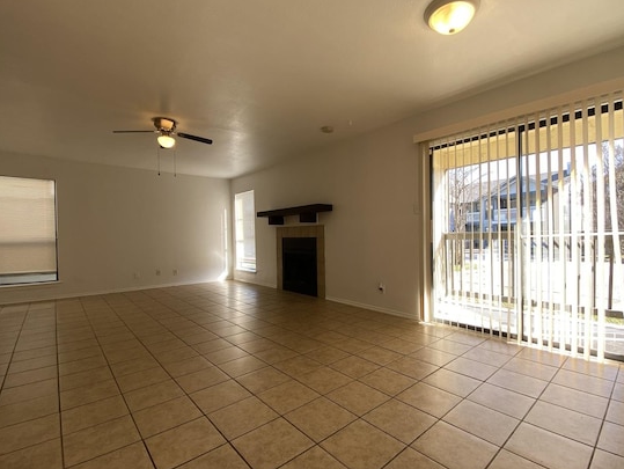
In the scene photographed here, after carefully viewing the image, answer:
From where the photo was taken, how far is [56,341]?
11.7 feet

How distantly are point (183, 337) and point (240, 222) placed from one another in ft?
15.7

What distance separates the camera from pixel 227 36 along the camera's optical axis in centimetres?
236

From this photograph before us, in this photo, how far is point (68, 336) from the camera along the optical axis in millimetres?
3730

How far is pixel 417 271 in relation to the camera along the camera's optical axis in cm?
381

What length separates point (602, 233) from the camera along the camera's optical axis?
2413mm

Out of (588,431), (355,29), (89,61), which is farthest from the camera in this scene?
(89,61)

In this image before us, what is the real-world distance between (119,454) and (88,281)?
18.9 ft

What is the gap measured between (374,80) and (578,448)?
317 cm

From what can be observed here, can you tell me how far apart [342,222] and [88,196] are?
5.13 meters

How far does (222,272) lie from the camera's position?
26.5 feet

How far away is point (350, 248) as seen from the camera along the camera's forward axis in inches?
190

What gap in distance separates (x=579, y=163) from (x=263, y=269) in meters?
5.91

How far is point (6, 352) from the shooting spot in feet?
10.7

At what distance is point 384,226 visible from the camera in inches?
167

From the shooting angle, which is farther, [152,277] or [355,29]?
[152,277]

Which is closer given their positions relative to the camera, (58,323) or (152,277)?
(58,323)

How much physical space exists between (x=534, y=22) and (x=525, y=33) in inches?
4.5

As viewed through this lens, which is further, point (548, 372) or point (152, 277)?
point (152, 277)

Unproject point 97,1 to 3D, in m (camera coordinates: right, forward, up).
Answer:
(-1.36, 2.03, 1.49)

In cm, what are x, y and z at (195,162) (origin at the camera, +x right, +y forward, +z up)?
(-236, 630, 146)

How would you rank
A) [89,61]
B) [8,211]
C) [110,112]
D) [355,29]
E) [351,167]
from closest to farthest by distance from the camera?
[355,29]
[89,61]
[110,112]
[351,167]
[8,211]

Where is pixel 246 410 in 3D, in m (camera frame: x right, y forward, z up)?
(-0.43, 2.00, -1.17)
